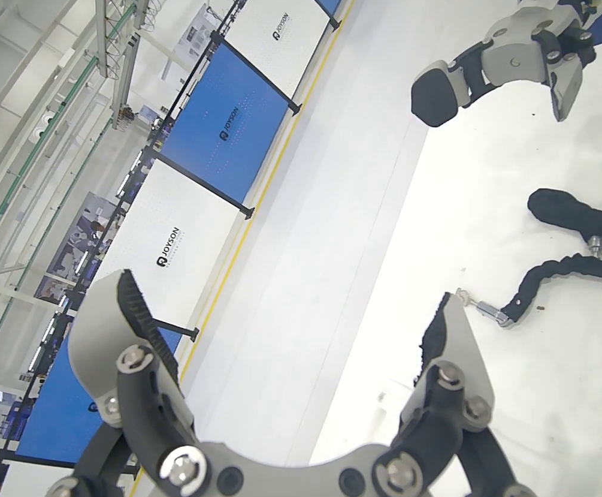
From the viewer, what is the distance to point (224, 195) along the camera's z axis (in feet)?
10.06

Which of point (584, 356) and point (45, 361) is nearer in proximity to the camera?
point (584, 356)

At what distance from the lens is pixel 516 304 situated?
0.41 m

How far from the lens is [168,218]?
2.73 metres

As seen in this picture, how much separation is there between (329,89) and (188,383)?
10.916 feet

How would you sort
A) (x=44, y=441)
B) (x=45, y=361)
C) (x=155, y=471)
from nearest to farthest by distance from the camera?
1. (x=155, y=471)
2. (x=44, y=441)
3. (x=45, y=361)

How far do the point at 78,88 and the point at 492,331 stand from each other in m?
6.19

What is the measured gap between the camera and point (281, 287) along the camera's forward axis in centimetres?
212.5

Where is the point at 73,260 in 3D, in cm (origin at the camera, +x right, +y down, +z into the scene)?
(-330.1, 15.7, 397.4)

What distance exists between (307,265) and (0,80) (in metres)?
5.25

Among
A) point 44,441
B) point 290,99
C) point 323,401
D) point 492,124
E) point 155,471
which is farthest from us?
point 290,99

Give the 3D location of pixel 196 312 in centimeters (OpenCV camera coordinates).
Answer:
(-109.5, 66.3, 292.6)

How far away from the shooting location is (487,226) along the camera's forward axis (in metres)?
0.52

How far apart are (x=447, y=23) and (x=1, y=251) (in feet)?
19.11

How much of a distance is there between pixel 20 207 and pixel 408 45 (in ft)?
17.37

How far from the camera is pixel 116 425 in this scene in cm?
7.1

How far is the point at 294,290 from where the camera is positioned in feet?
6.54

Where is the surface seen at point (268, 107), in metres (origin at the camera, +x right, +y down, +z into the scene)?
(-0.376, -1.633, 3.455)

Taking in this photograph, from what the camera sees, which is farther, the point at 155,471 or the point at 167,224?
the point at 167,224

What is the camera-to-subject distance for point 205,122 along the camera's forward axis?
2.98 meters

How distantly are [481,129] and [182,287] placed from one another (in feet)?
9.10

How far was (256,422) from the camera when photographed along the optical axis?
1.64 m

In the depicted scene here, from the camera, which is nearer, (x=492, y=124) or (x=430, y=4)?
(x=492, y=124)
